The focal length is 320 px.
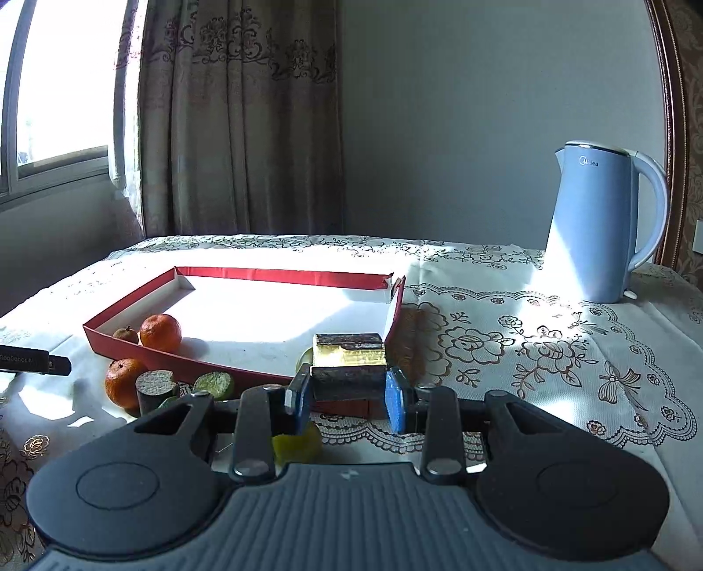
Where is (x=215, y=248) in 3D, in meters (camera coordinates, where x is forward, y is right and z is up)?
(0.615, -0.263, 0.088)

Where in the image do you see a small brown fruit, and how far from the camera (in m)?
(126,334), 0.275 m

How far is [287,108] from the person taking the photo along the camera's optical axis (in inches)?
43.08

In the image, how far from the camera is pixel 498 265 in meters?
0.511

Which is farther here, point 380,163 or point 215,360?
point 380,163

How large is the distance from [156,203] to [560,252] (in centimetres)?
93.2

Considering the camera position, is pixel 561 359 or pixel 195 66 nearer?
pixel 561 359

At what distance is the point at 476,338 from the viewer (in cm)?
31.3

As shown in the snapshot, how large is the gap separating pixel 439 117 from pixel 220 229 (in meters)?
0.861

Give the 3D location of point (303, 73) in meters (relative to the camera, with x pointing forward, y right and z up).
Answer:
(1.071, -0.174, 0.856)

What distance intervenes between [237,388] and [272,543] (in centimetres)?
20.1

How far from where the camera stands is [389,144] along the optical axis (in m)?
1.189

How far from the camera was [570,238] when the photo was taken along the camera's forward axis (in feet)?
1.301

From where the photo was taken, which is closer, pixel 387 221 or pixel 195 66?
pixel 195 66

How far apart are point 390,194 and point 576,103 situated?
808 mm

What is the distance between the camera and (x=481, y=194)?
1.074 meters

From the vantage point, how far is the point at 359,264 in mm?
526

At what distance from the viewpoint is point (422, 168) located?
45.56 inches

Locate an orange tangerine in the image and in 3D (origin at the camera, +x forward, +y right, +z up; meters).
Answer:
(161, 332), at (0.275, -0.177, -0.038)
